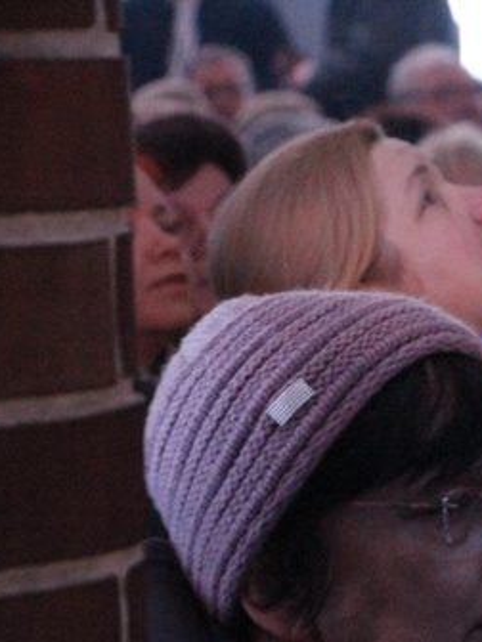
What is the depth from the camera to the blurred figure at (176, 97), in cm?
1453.9
